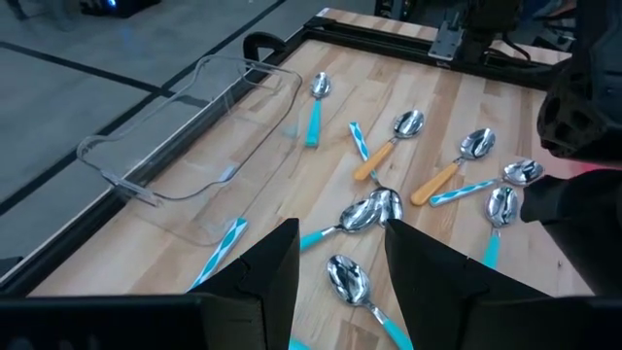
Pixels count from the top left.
Prompt: Suppose I mirror this picture across its horizontal axis. Would the orange handle located at (426, 191) then appear on the right or left?
Response: right

Prompt: Turn this photo 90° to the right: does the teal handle located at (312, 142) end up above or below the orange handle located at (426, 191)?
Response: above

